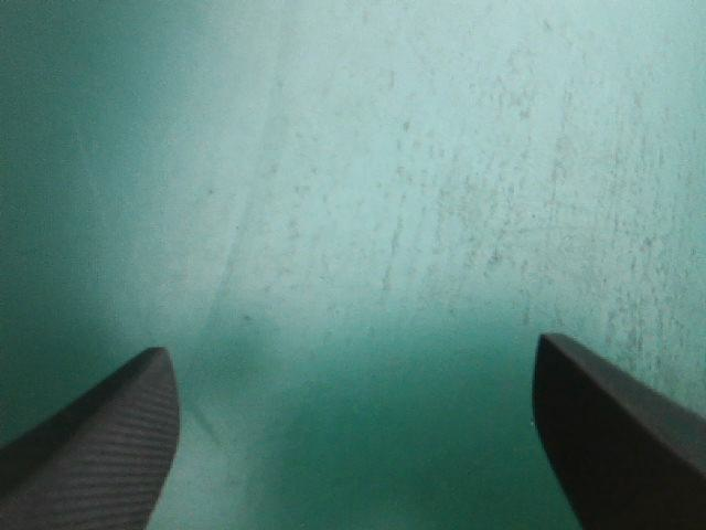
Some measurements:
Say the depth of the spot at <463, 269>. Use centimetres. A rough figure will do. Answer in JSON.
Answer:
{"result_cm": 26}
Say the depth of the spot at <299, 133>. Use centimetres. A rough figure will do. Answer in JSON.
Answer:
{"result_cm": 23}
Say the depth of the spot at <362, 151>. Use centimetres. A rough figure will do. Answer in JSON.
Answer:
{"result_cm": 25}
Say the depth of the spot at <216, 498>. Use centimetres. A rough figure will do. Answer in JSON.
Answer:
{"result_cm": 21}
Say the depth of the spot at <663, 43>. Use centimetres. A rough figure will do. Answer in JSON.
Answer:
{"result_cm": 35}
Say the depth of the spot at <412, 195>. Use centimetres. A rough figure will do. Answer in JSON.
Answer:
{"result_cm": 26}
